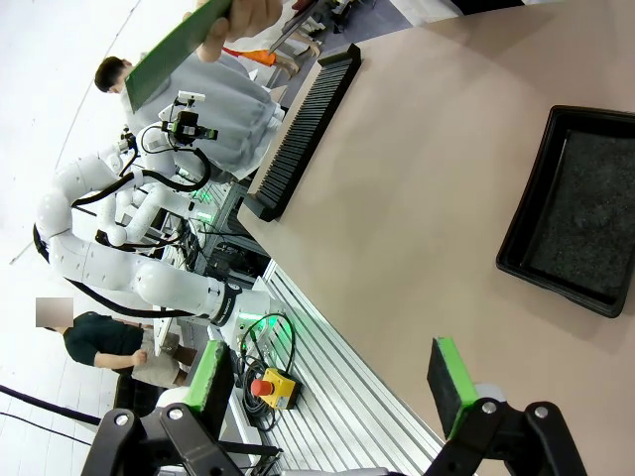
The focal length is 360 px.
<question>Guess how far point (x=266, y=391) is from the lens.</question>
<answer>Around 29.6 inches.</answer>
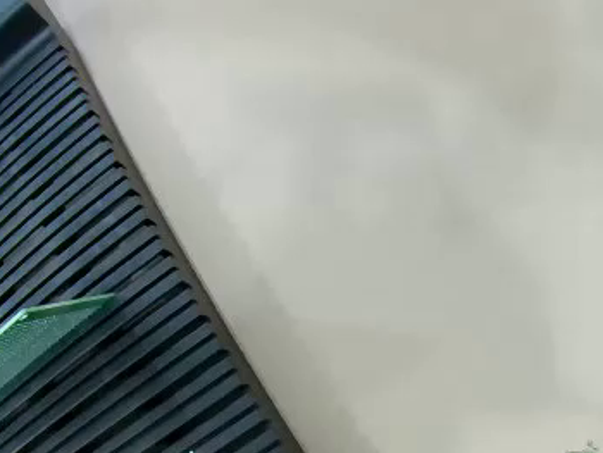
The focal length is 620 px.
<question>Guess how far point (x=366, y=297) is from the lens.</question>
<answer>Around 9.8 inches.</answer>
